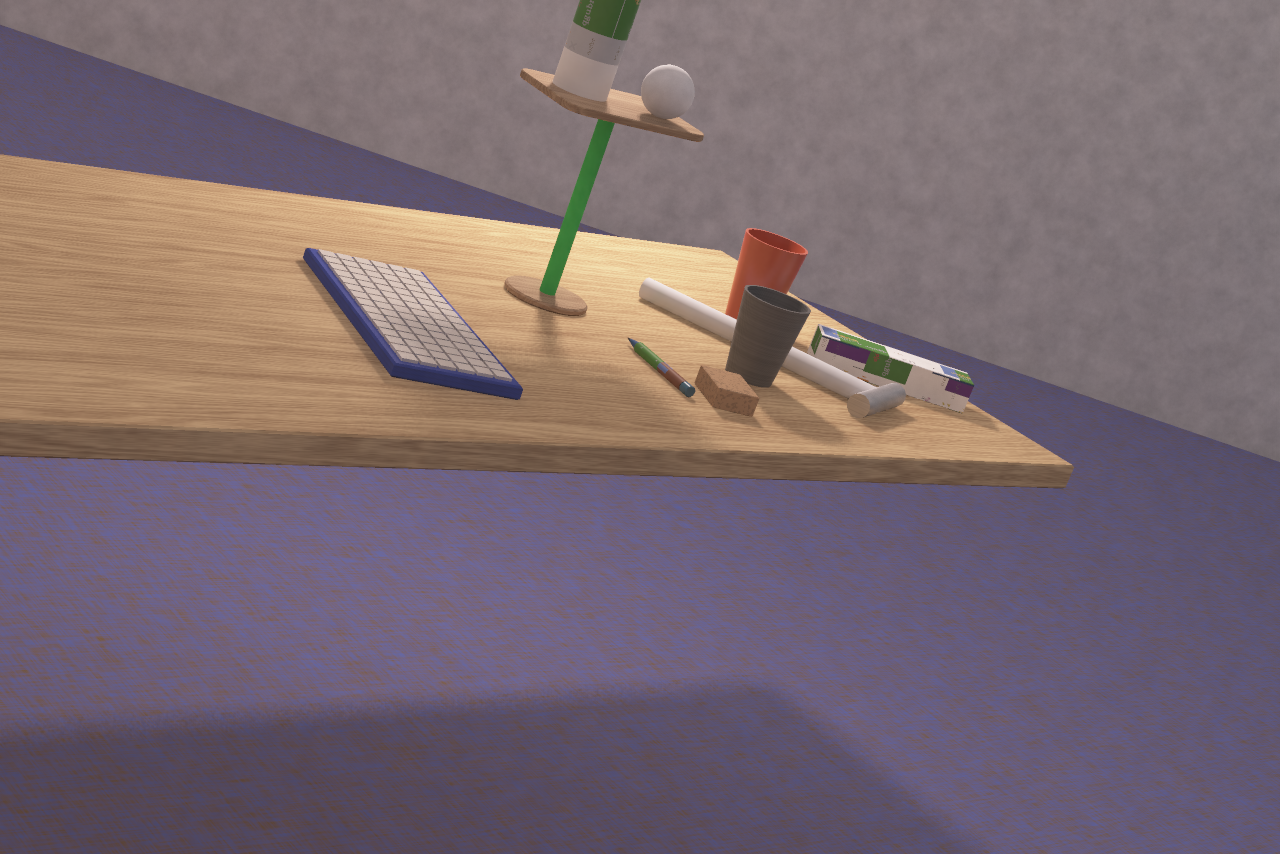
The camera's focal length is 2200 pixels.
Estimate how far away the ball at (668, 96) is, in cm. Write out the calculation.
Physical size ≈ 5.5 cm
Edge pixels: (668, 65), (668, 118)
Size in the image = 118 − 65 = 53 px
Distance from the camera = focal length × physical size ÷ size in the image = 2200 × 5.5 ÷ 53 = 228.3 cm
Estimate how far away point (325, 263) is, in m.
2.18
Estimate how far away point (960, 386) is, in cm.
253.3
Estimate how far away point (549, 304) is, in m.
2.34
